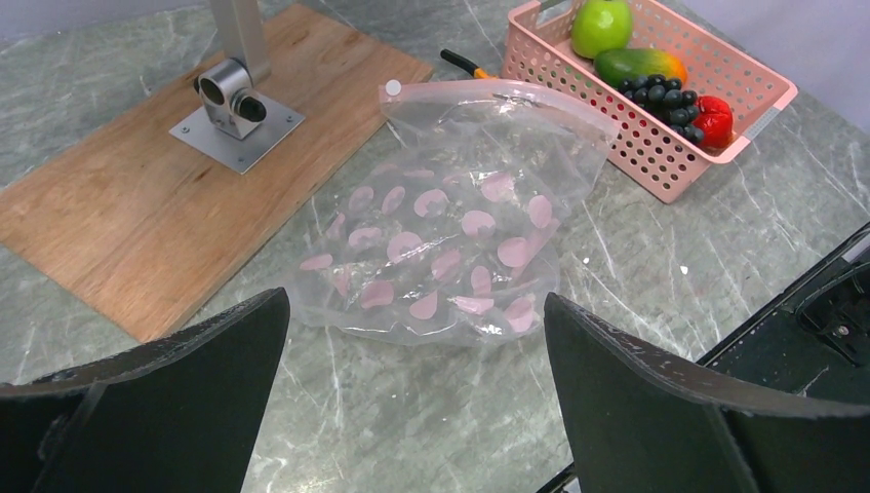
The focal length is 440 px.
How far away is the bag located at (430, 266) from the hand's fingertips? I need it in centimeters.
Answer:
17.5 centimeters.
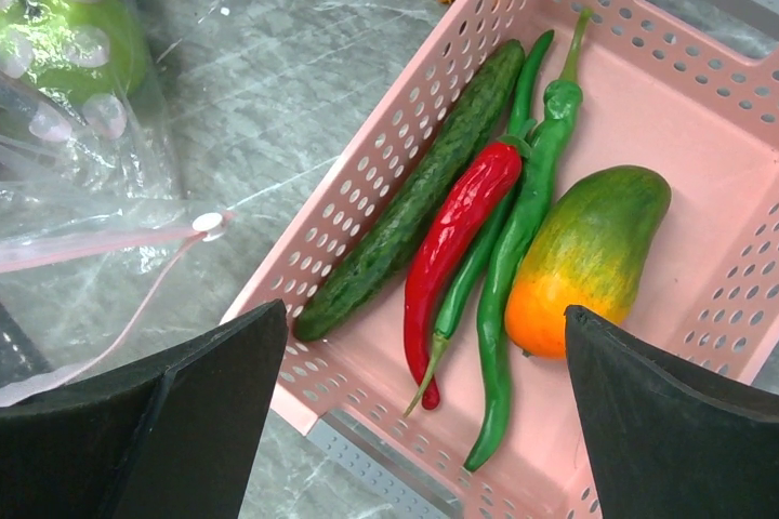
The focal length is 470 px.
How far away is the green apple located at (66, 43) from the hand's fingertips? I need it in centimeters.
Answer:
30.4 centimeters.
